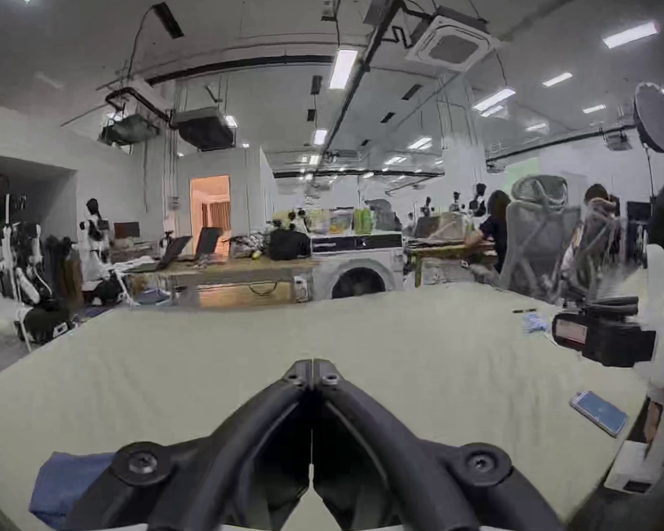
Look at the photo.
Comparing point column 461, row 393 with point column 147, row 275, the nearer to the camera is point column 461, row 393.
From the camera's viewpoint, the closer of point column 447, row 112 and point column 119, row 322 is point column 119, row 322.
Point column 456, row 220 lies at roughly 1577 millimetres from the camera.
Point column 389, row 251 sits 1505 millimetres from the camera.
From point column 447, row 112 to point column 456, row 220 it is 6204 millimetres.
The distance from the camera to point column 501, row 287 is 1160 millimetres.
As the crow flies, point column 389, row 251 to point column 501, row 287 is 710 millimetres.
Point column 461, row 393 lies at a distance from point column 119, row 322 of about 1194 millimetres.
